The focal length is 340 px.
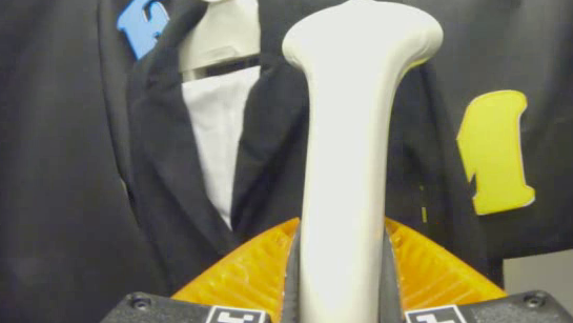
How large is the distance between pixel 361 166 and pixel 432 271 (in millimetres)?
52

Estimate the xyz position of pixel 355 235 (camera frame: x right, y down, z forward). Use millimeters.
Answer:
(23, 30, 115)

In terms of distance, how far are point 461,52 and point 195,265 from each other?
64.5 centimetres

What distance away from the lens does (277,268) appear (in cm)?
11.4

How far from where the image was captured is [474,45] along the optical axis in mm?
568

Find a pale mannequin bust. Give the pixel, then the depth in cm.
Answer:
[222,28], 36.9 cm

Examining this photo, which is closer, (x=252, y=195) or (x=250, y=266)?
(x=250, y=266)

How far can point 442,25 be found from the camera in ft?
1.923

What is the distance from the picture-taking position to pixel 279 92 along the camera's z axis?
306 mm

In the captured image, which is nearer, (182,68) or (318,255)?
(318,255)

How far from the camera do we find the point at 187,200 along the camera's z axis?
39.1cm

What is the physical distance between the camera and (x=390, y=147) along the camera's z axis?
0.288 m

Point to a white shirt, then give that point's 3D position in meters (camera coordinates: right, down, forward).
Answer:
(218, 134), at (-0.077, -0.033, 0.377)

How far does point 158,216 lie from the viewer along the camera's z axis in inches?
17.08

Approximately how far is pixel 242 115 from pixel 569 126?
64.5cm

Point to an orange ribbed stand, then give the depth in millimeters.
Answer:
(251, 270), 112 millimeters

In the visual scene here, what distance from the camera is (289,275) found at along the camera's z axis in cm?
10.9

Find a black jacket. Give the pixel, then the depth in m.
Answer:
(167, 155), 0.398 m

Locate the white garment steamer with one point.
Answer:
(346, 165)

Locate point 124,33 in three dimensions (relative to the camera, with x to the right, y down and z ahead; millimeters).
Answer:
(-577, -454, 986)

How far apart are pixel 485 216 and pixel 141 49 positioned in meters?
1.078

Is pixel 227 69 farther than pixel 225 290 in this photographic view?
Yes
